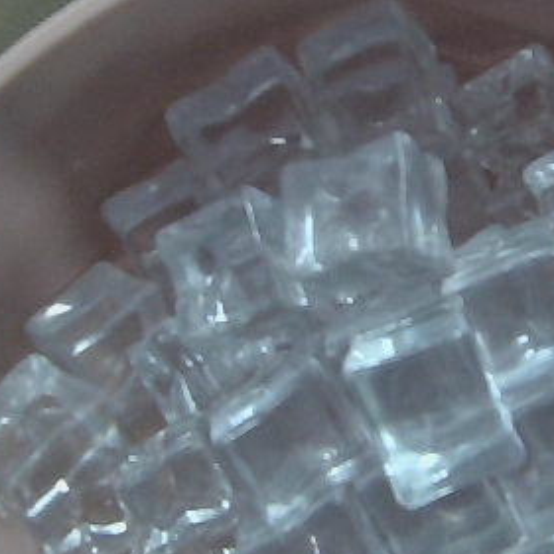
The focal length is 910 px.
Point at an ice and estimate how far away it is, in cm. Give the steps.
Location: (416, 379)
Edge pixels: (395, 321), (464, 483)
Size in pixels = sqrt((464 - 395)**2 + (483 - 321)**2) = 176 px
Actual size ~ 2.9 cm
Depth = focal length * actual size / size in pixels = 910 * 2.9 / 176 = 15.0 cm
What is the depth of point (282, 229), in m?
0.16
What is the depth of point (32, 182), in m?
0.15
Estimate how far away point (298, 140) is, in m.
0.16
